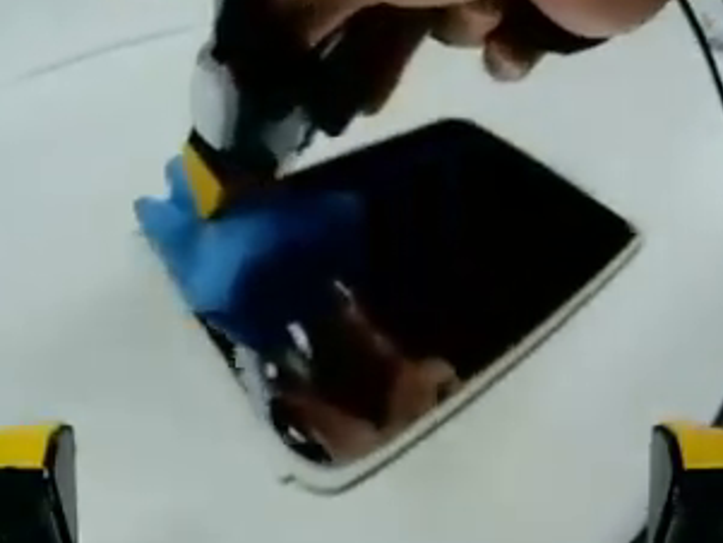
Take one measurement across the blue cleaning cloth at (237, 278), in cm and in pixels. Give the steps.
True size ≈ 5.9 cm
Edges: (227, 334), (254, 197)
Size in the image = √((254 − 227)² + (334 − 197)²) = 140 px
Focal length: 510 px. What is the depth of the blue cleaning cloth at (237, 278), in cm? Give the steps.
Depth = focal length × true size ÷ size in the image = 510 × 5.9 ÷ 140 = 21.5 cm
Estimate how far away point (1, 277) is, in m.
0.224
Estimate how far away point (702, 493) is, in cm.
6.6
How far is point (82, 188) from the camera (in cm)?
28.8
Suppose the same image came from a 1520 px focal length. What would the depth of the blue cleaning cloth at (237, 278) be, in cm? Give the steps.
Depth = focal length × true size ÷ size in the image = 1520 × 5.9 ÷ 140 = 64.1 cm
